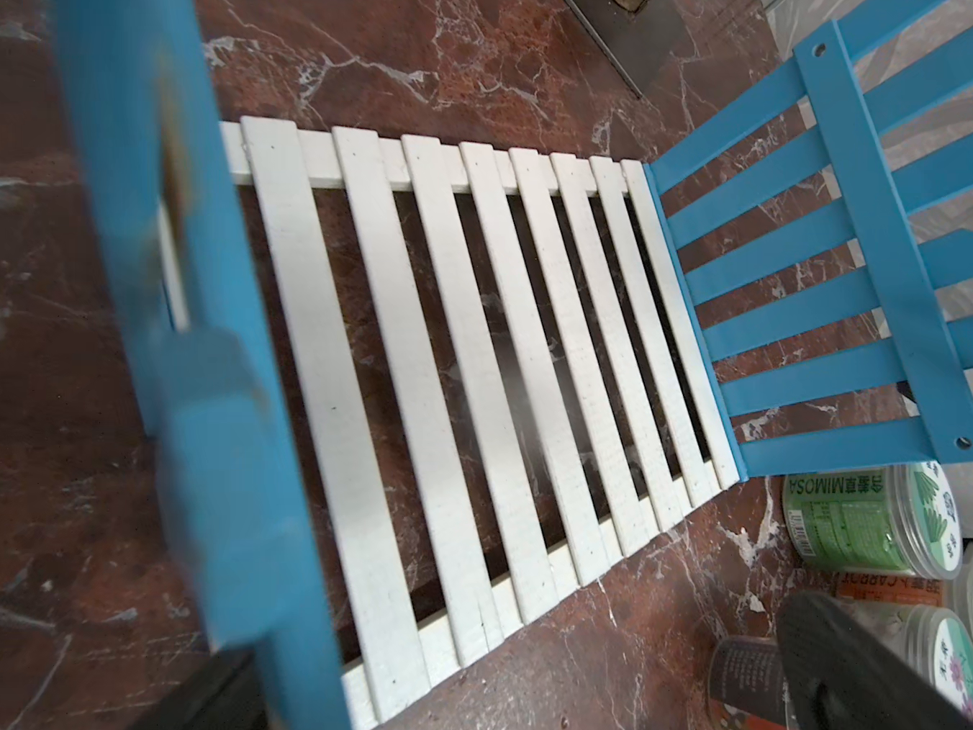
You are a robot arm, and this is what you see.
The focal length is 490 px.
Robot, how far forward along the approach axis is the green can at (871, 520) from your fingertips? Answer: ~0.174 m
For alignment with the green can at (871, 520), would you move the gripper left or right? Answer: right
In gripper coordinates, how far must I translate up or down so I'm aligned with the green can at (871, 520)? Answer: 0.152 m down
